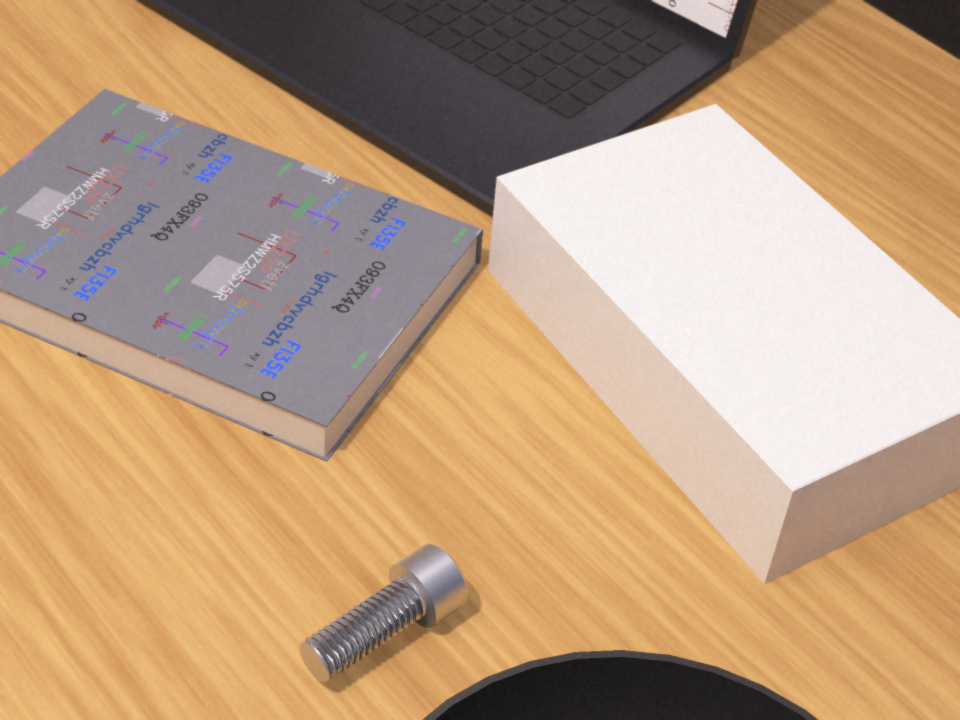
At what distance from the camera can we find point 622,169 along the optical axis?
0.823 m

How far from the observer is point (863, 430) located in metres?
0.704

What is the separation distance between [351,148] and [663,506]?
0.302 metres

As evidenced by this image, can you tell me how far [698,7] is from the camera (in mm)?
1000

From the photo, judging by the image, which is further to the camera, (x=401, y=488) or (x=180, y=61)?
(x=180, y=61)

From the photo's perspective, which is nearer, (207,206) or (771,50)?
(207,206)

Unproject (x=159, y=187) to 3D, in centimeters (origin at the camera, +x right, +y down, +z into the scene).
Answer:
(-16.8, -9.0, 85.2)

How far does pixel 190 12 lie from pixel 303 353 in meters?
0.317

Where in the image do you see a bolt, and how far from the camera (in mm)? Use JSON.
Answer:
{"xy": [389, 611], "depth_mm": 671}

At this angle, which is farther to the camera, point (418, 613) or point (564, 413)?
point (564, 413)

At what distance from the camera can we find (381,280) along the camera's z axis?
81.2 cm

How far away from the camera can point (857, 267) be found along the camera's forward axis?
0.781 metres

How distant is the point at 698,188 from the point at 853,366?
0.136 meters

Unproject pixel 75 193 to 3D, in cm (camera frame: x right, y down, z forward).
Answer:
(-21.0, -8.6, 84.4)

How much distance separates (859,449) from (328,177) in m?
0.327

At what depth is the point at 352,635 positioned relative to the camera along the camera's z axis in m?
0.660

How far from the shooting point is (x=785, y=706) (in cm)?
57.9

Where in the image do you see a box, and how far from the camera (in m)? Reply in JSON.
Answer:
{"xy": [738, 333], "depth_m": 0.743}

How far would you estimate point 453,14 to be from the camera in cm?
100.7
